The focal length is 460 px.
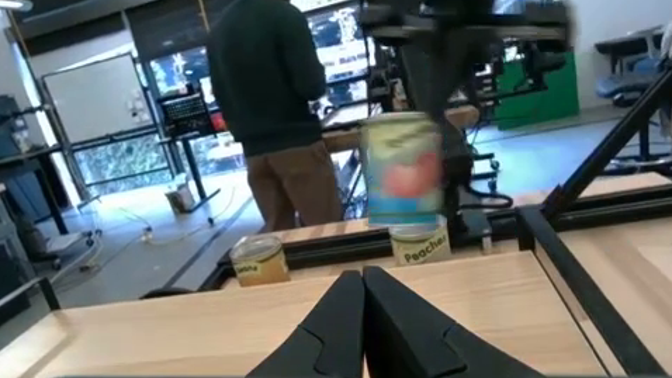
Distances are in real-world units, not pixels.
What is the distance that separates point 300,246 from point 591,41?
4195mm

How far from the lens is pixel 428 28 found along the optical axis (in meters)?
0.40

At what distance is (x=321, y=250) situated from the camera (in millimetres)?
737

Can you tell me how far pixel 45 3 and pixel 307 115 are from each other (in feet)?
13.90

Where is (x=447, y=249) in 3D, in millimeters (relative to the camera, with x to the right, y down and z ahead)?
(129, 71, 533)

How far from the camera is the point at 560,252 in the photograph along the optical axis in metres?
0.24

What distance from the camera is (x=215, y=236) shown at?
3.43 metres

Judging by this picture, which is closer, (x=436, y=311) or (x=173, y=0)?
(x=436, y=311)

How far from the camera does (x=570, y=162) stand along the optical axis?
127.12 inches

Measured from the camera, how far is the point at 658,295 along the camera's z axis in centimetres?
47.3

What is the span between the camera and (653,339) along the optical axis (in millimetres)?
415

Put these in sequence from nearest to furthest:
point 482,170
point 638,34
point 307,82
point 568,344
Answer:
point 568,344
point 307,82
point 482,170
point 638,34

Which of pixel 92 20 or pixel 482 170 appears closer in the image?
pixel 482 170

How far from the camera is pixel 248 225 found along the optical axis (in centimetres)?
352.4

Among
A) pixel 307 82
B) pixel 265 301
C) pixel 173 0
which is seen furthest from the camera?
pixel 173 0

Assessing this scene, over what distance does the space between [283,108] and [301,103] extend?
6.7cm

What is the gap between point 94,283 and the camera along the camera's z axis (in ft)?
9.88

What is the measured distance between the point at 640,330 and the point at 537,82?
1703mm

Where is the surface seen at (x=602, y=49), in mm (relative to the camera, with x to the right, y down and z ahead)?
(2297, -1200, 4057)

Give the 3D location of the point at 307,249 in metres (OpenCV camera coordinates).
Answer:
(-0.049, 0.101, 0.758)

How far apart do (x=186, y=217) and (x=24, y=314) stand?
5.290 ft

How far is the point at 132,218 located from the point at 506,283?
473.3 cm

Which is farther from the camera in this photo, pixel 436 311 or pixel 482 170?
pixel 482 170
